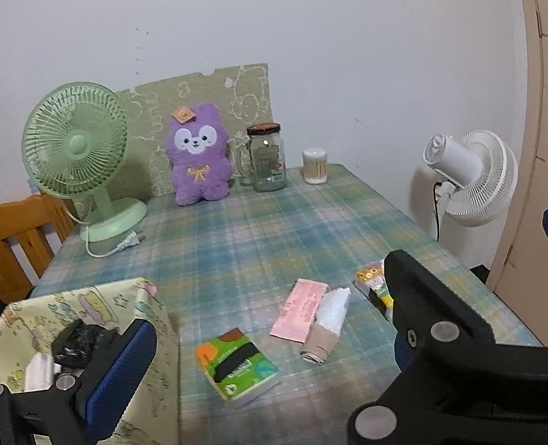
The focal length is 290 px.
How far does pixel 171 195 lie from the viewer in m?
0.69

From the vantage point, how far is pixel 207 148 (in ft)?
1.96

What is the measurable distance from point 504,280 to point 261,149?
133.1 cm

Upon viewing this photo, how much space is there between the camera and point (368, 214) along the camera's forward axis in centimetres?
50.8

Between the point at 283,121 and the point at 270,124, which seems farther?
the point at 283,121

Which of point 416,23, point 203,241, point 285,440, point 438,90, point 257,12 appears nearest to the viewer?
point 285,440

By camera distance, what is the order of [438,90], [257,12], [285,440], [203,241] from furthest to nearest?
[438,90], [257,12], [203,241], [285,440]

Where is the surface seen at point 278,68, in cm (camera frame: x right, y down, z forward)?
(1.1, -37.6, 63.3)

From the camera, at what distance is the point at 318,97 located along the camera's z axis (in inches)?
27.10

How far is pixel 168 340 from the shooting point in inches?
9.96

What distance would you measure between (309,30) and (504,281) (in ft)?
4.53

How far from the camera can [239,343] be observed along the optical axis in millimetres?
266

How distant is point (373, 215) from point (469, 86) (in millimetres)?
719

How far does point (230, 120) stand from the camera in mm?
669

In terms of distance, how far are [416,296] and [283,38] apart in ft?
2.30

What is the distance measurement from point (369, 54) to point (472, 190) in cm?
45.9

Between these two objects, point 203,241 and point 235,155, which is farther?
point 235,155

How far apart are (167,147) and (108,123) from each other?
17.4 cm

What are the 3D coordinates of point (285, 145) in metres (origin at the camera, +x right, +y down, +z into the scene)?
(0.031, -0.197, 0.727)

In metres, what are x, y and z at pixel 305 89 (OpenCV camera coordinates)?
(0.078, -0.336, 0.671)

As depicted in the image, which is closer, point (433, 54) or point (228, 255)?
point (228, 255)

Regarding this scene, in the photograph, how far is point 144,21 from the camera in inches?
19.72

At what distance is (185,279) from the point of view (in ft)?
1.32
